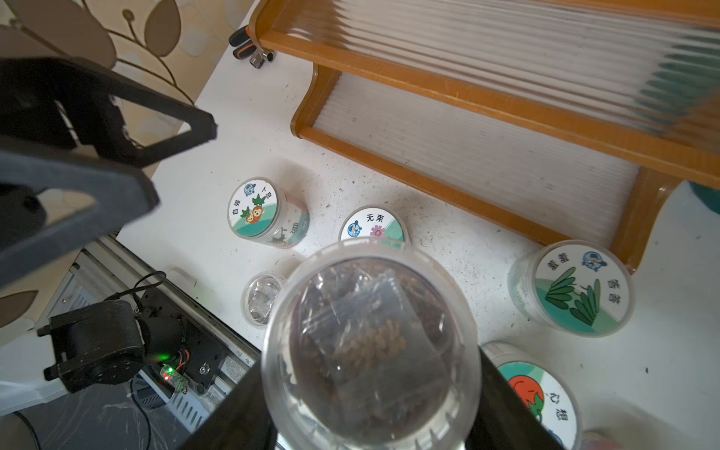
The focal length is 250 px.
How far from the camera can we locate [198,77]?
0.594m

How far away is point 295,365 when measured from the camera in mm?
80

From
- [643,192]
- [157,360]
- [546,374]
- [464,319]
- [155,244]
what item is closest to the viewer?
[464,319]

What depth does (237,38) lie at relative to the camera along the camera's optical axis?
53.8cm

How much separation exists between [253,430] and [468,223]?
1.125ft

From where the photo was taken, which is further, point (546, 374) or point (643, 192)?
point (643, 192)

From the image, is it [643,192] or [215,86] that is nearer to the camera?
[643,192]

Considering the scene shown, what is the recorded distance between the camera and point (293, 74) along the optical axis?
1.656ft

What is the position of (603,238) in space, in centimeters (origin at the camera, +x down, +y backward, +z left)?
(2.1, -30.7, -29.1)

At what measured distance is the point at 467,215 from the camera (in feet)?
1.184

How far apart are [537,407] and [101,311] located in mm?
493

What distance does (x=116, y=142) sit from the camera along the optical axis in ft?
0.516

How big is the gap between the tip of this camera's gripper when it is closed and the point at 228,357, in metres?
0.397

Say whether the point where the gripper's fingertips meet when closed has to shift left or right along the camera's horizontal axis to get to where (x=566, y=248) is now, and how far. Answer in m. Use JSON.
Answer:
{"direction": "right", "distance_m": 0.197}

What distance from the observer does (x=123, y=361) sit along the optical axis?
313 millimetres

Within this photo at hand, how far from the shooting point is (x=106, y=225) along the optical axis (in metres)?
0.092

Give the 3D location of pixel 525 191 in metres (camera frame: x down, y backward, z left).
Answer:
(-0.037, -0.349, -0.220)

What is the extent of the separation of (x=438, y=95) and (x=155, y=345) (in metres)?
0.483

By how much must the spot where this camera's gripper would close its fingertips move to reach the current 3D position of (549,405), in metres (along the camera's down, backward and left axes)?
(0.101, -0.125, -0.160)

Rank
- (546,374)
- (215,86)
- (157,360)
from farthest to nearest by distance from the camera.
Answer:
(215,86) > (157,360) > (546,374)

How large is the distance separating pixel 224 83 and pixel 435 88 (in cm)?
50.5

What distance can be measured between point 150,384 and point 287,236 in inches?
12.54

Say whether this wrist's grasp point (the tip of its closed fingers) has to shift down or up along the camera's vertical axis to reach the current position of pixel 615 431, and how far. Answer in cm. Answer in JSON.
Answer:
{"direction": "down", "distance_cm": 16.2}

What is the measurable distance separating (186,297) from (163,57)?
0.461 metres

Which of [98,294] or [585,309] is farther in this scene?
[98,294]

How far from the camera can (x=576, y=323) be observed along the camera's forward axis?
23.0cm

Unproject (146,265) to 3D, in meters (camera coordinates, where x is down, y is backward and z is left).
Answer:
(0.081, -0.481, 0.421)
